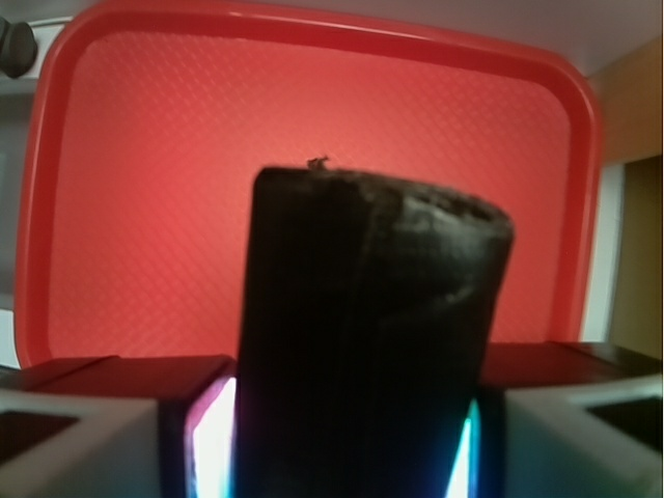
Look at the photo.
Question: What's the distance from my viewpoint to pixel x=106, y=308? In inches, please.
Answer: 9.5 inches

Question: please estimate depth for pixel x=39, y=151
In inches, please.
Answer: 8.9 inches

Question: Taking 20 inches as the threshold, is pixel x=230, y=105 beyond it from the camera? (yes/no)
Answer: no

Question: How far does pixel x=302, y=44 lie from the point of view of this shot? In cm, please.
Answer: 24.2 centimeters

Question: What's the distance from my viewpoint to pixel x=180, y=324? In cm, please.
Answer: 24.4 centimeters

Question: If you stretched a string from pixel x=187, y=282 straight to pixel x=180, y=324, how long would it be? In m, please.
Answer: 0.031 meters

